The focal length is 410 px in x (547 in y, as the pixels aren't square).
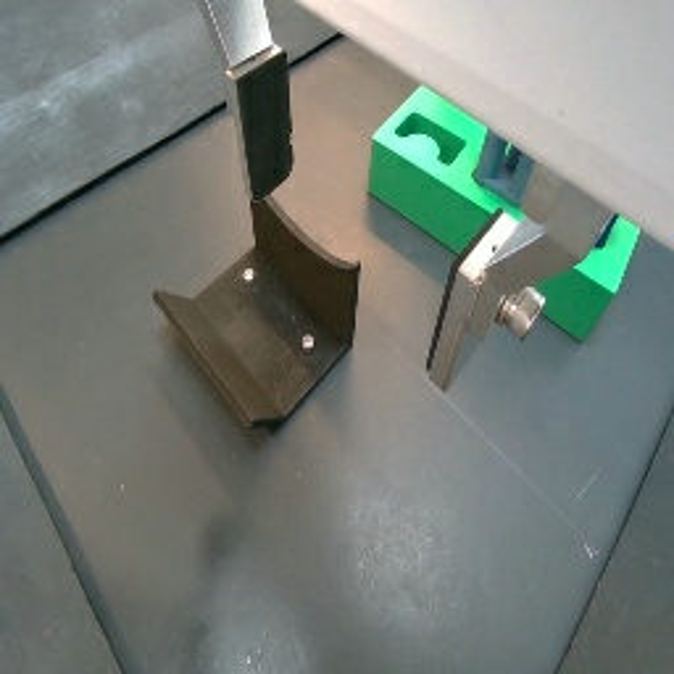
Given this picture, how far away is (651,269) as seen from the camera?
391 millimetres

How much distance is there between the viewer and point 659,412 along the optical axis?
0.323m

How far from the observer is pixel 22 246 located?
389 millimetres

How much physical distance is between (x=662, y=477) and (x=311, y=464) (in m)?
0.244

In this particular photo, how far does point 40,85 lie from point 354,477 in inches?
16.31

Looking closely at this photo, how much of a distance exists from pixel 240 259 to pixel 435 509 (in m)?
0.228

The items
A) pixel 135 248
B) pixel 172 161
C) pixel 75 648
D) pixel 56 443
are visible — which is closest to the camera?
pixel 75 648

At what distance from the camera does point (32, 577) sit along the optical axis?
0.237 metres

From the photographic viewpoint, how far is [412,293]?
37.2 cm

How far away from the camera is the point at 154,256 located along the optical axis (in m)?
0.385

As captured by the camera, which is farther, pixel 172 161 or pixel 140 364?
pixel 172 161

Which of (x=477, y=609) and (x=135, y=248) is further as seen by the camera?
(x=135, y=248)

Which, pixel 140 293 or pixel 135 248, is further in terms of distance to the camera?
pixel 135 248

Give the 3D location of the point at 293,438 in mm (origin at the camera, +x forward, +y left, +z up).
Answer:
(307, 27, -57)

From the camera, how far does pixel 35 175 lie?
1.308 ft

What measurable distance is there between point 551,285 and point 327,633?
26.9 cm

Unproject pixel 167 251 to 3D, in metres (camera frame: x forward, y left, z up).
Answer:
(0.389, 0.154, 0.061)

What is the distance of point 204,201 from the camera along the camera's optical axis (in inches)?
16.58

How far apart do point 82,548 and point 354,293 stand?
22.5cm

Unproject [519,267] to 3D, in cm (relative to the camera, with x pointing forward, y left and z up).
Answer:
(10.0, -4.7, 1.3)

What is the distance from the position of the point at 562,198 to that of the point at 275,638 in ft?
0.796

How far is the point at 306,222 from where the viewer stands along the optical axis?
41.0 cm

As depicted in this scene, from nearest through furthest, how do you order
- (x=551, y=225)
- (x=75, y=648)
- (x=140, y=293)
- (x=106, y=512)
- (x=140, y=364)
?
(x=551, y=225)
(x=75, y=648)
(x=106, y=512)
(x=140, y=364)
(x=140, y=293)
